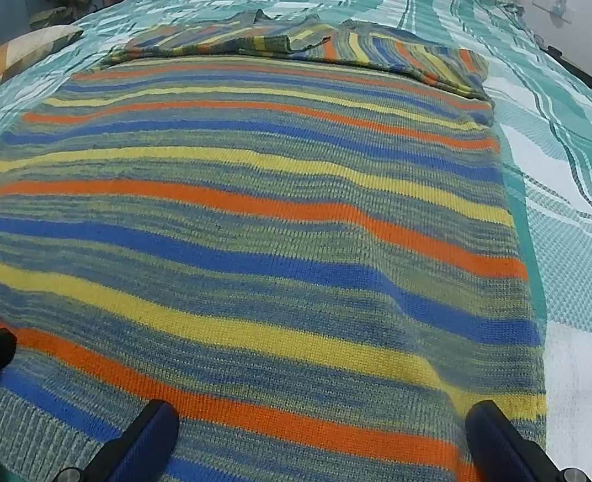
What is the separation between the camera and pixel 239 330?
98 millimetres

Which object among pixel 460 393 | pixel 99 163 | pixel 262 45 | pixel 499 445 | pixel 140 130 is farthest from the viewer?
pixel 262 45

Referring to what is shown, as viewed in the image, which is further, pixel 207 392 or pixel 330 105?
pixel 330 105

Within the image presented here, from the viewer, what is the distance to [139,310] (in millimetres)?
103

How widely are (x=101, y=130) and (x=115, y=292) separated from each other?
13.4cm

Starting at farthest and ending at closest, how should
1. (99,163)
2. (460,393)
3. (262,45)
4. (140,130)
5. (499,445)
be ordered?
(262,45) → (140,130) → (99,163) → (460,393) → (499,445)

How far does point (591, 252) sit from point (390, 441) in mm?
155

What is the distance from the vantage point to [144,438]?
0.070 metres

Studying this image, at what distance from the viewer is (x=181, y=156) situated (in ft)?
0.514

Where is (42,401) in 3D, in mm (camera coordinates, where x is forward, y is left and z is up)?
(81, 88, -48)

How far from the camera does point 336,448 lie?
75mm

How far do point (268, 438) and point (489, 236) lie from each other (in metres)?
0.114

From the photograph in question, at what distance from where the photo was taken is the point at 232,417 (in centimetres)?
8.3

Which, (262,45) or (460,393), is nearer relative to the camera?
(460,393)

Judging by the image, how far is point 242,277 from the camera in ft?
0.360

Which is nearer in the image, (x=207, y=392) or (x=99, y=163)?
(x=207, y=392)

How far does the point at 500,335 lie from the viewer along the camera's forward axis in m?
0.096

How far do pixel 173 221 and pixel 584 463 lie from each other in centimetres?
17.9

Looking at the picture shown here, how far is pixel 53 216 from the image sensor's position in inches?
5.19

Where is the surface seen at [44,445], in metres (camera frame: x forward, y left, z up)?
(0.072, 0.084, -0.059)

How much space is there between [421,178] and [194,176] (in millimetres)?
102

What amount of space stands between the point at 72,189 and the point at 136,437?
0.128 meters

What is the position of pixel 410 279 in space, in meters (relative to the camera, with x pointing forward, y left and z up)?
(0.111, -0.039, -0.013)
